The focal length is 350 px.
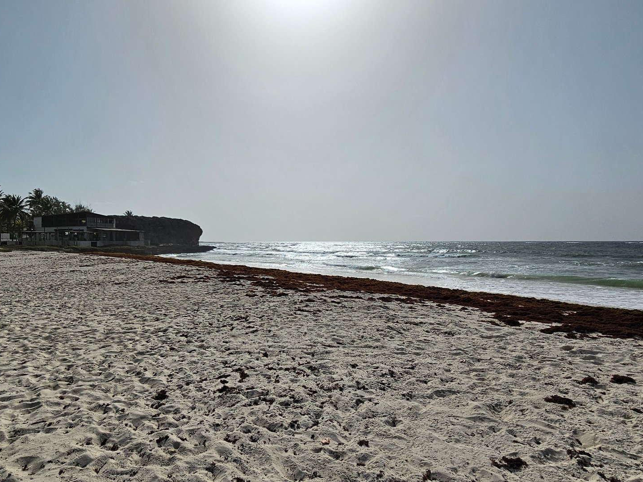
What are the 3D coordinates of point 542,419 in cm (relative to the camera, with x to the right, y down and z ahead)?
(251, 207, 438)

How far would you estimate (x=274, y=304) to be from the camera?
1080 centimetres

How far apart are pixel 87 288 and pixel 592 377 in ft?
47.5

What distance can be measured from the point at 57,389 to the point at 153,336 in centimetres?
252

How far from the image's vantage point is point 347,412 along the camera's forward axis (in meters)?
4.21

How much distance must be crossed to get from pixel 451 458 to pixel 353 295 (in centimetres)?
987

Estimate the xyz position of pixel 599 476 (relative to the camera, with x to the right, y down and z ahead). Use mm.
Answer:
(2419, 2092, 3409)

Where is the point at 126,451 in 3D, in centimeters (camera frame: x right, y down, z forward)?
(-184, 199, 307)

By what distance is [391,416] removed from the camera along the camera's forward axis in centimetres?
418

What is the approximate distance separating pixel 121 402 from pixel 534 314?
35.8ft

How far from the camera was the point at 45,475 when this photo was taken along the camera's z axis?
2631mm

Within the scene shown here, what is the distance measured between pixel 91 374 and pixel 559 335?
947 cm

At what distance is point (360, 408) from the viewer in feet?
14.1

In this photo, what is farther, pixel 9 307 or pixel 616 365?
pixel 9 307

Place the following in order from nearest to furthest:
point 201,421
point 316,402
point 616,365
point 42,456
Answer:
point 42,456 < point 201,421 < point 316,402 < point 616,365

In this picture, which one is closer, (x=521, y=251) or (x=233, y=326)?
(x=233, y=326)

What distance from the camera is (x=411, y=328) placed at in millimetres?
8549

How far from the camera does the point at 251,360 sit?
5.69m

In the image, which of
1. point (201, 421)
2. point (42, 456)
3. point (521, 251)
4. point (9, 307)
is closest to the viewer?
point (42, 456)

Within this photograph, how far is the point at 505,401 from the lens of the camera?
189 inches

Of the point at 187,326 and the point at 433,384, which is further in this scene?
the point at 187,326

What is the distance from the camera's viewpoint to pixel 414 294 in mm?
14166

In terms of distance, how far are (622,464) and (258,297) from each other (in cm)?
973
